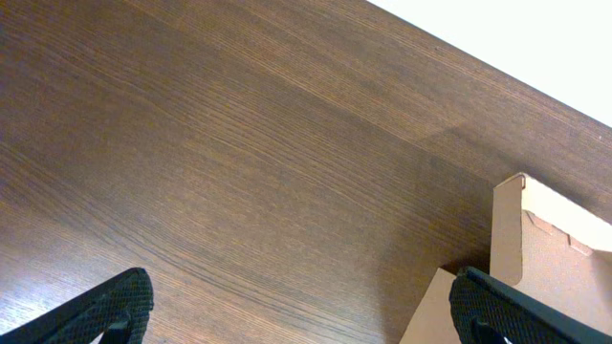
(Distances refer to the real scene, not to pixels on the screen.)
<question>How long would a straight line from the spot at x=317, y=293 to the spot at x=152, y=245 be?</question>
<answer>Roughly 21.0 cm.</answer>
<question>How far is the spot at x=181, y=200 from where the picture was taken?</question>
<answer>Roughly 37.8 cm.</answer>
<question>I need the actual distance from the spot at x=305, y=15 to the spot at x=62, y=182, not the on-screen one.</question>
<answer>Roughly 36.4 cm.</answer>
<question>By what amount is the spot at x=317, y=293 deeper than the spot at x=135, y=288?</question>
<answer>Roughly 30.0 cm.</answer>
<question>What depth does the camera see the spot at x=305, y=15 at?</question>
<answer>Roughly 40.2 cm.</answer>
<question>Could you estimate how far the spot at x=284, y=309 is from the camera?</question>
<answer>Roughly 38.2 cm.</answer>
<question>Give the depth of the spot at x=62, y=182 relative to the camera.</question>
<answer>Roughly 36.7 cm.</answer>
